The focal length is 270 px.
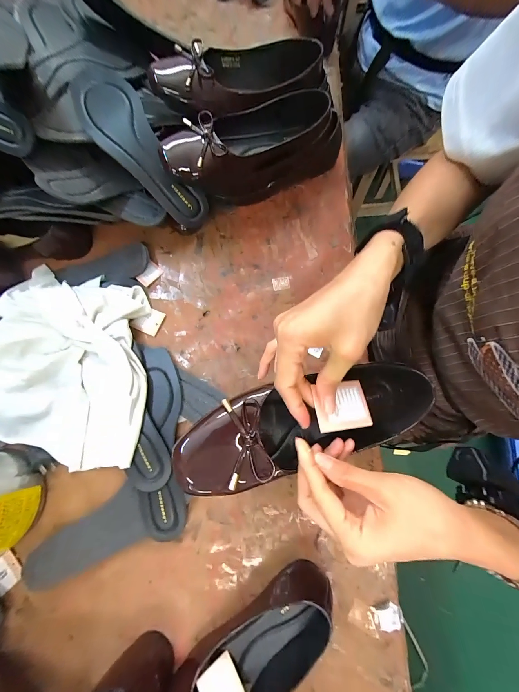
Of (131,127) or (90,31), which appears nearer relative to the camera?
(131,127)

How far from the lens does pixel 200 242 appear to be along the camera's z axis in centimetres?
45.8

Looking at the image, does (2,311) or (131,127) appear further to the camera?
(2,311)

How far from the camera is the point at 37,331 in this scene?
0.402 metres

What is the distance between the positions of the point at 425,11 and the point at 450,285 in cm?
62.7

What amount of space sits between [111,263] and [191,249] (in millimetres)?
135

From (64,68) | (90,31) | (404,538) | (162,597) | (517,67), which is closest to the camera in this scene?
(404,538)

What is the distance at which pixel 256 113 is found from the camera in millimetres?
395

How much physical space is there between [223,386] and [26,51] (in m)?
0.545

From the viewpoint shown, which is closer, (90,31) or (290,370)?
(290,370)

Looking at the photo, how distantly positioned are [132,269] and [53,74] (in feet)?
0.899

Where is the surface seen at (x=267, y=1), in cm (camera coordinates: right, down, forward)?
(1.7, -74.3, 58.2)

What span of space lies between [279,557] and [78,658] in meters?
0.269

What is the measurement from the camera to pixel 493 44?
21.9 cm

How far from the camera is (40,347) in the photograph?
40.2 cm

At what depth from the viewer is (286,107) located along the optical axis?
403 millimetres

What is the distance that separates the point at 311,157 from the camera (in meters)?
0.431

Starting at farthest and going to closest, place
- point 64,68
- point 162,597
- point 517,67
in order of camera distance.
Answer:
point 64,68 > point 162,597 > point 517,67

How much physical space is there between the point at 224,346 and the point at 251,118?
33.9 centimetres

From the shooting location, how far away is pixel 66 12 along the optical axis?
42.8cm

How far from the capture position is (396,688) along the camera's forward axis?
1.005ft

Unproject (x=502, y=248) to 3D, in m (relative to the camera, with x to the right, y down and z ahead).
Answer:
(0.175, -0.070, 0.194)

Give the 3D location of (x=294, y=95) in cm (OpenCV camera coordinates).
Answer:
(5.0, -36.1, 38.9)
